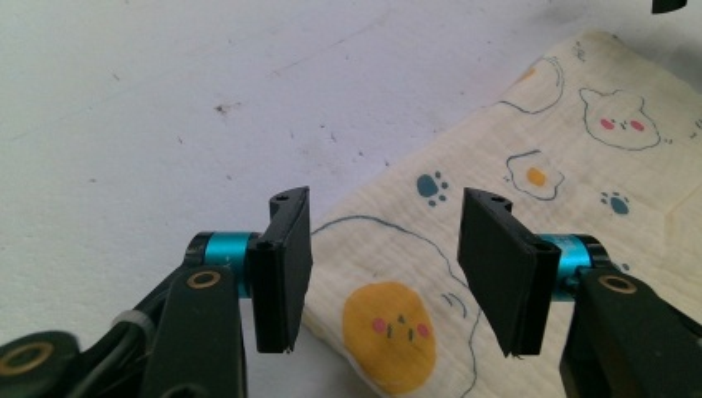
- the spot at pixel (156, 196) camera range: 0.150 m
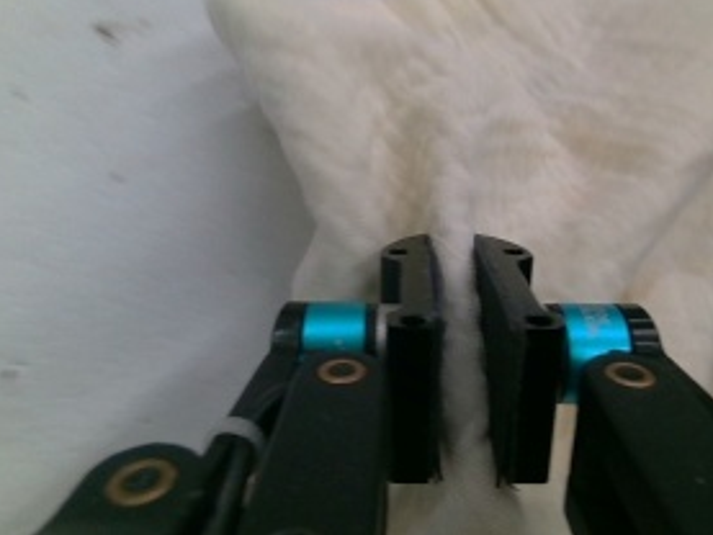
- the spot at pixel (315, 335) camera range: 0.084 m
